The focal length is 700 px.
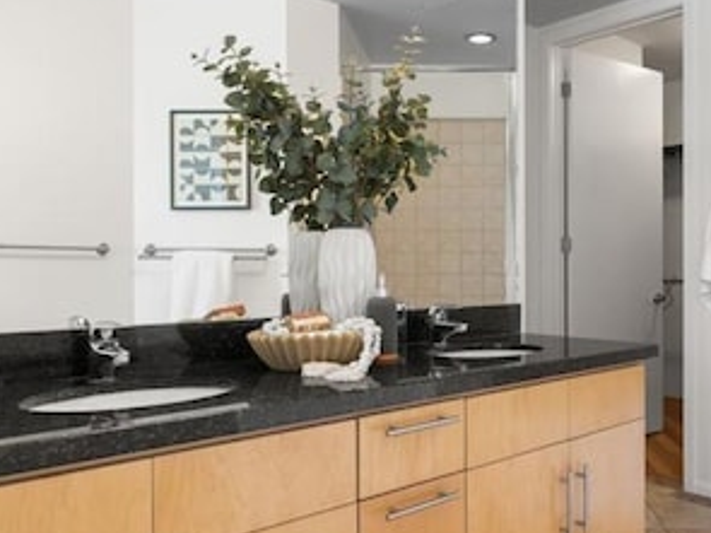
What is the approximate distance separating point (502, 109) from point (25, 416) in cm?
177

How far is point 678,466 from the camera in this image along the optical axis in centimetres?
343

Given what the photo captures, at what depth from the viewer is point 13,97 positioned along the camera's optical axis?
5.25 ft

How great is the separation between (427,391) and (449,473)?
20 cm

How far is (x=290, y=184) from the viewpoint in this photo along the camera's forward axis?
6.30 ft

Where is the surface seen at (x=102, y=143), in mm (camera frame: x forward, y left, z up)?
(1709, 538, 271)

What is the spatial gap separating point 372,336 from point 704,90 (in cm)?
233

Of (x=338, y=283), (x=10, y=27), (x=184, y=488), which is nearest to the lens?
(x=184, y=488)

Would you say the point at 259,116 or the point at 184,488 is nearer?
the point at 184,488

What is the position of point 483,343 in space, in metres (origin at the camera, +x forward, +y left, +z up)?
(2.26, -0.42, -0.25)

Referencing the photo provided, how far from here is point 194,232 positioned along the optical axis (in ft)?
5.93

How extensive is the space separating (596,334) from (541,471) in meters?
2.43

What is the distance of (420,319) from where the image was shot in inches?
89.4

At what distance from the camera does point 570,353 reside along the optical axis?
71.8 inches

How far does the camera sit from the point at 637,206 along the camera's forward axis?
399 centimetres

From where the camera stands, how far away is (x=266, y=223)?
1.91 meters

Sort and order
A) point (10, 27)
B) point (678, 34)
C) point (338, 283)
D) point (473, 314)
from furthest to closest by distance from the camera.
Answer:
point (678, 34) → point (473, 314) → point (338, 283) → point (10, 27)

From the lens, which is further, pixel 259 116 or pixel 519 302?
pixel 519 302

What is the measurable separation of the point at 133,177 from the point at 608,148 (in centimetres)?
293

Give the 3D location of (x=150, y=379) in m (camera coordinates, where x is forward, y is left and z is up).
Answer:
(1.64, 0.42, -0.25)

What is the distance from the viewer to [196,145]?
5.92 feet

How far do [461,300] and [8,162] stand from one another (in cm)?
133
